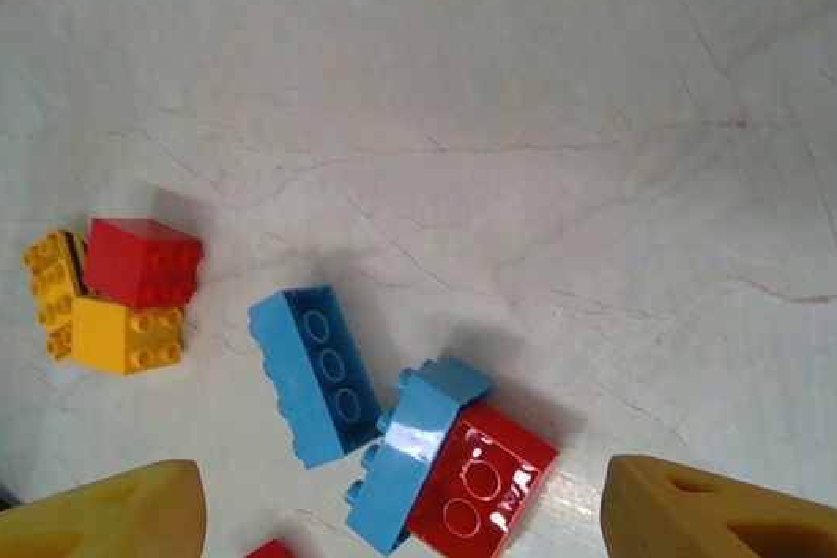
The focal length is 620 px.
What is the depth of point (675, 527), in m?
0.07
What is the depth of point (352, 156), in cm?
24.7
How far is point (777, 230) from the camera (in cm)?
17.6
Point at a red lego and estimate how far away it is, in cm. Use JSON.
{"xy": [491, 465], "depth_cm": 20.0}
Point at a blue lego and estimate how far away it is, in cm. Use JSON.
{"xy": [330, 407], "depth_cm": 22.1}
